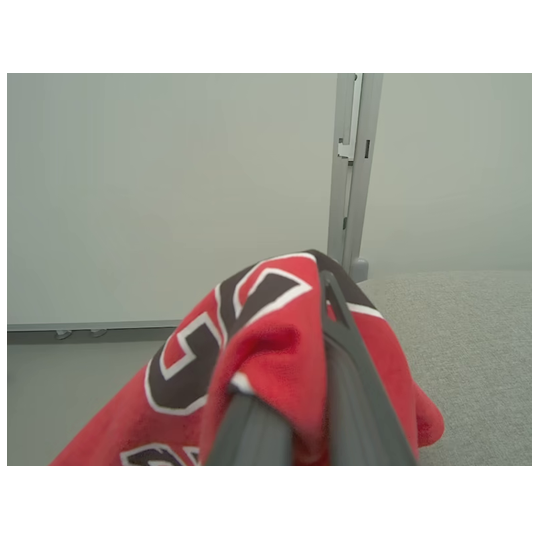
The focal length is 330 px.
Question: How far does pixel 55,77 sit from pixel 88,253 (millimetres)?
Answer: 340mm or so.

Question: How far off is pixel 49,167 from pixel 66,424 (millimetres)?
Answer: Approximately 499mm.

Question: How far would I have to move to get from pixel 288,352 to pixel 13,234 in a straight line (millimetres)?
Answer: The distance is about 835mm.

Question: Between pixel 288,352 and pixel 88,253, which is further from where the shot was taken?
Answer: Looks like pixel 88,253.

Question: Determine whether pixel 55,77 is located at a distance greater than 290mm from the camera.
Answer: yes

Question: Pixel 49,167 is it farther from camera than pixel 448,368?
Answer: yes

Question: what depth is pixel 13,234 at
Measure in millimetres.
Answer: Close to 703mm.

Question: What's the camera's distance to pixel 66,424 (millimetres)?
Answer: Pixel 66,424 sits about 671mm away.

